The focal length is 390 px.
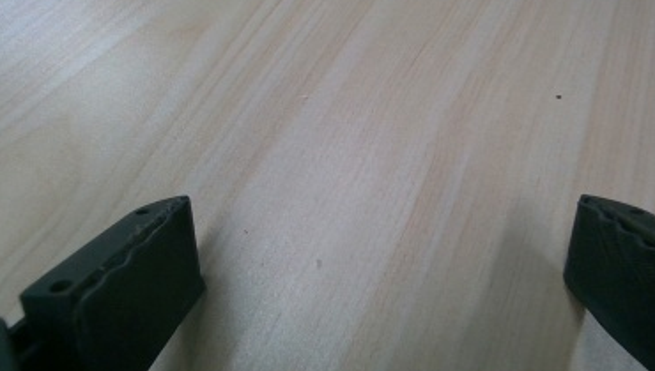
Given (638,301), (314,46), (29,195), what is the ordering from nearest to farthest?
1. (638,301)
2. (29,195)
3. (314,46)

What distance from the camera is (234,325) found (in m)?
0.095

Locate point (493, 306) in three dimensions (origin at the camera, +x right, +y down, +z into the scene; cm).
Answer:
(4.1, 3.0, 9.4)

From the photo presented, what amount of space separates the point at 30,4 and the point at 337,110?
0.127 m

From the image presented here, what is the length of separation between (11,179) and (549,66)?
173mm

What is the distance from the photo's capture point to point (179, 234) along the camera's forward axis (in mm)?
78

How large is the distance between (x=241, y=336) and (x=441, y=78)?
99mm

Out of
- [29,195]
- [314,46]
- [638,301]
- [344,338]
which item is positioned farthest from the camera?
[314,46]

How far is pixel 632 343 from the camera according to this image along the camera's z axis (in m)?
0.068

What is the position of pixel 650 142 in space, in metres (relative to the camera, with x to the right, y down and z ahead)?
(0.099, -0.013, 0.113)

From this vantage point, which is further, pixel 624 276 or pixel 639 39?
pixel 639 39

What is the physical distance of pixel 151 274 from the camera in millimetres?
69

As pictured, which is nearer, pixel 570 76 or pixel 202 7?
pixel 570 76

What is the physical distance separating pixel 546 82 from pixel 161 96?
0.419 feet

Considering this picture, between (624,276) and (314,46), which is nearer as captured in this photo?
(624,276)

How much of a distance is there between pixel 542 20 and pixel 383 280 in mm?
114

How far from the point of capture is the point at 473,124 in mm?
119

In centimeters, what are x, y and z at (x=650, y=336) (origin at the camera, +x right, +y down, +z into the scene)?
(5.6, 2.6, 6.4)

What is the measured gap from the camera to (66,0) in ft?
0.495

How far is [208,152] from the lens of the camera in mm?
118

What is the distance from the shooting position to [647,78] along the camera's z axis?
124 millimetres

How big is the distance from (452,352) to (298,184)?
0.060m

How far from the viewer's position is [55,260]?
104 mm
